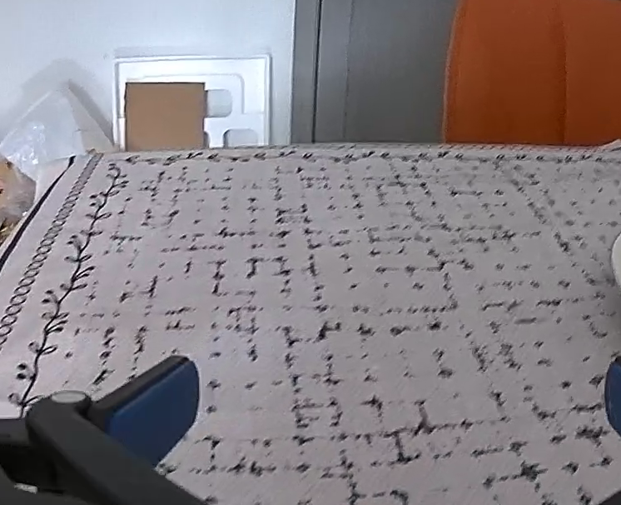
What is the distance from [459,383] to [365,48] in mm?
1576

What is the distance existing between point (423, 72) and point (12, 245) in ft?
5.143

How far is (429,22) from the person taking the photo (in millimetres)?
1732

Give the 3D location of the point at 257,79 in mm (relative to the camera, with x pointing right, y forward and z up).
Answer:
(-163, 1772, 503)

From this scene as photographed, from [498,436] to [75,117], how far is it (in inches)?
62.51

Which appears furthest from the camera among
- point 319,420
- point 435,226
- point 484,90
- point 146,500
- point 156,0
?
point 156,0

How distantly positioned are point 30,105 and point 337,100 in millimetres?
971

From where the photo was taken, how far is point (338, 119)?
6.123ft

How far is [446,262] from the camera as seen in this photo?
43.9 centimetres

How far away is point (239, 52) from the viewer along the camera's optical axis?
5.745 feet

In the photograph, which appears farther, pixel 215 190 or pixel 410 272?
pixel 215 190

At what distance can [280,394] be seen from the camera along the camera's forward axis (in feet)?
1.090

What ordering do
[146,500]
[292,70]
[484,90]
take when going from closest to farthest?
[146,500] < [484,90] < [292,70]

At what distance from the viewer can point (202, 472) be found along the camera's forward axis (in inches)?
11.18

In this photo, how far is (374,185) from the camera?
1.810 ft

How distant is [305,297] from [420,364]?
88 millimetres

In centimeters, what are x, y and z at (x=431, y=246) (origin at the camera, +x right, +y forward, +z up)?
(9.0, 45.9, 0.5)

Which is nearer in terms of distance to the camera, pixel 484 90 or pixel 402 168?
pixel 402 168

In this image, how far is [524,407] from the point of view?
0.321m

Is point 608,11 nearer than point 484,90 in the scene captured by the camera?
No

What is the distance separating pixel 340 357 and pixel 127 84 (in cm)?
156.5

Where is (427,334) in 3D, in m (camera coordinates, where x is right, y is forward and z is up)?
(0.071, 0.377, -0.051)

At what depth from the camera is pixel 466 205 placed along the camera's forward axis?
0.523m
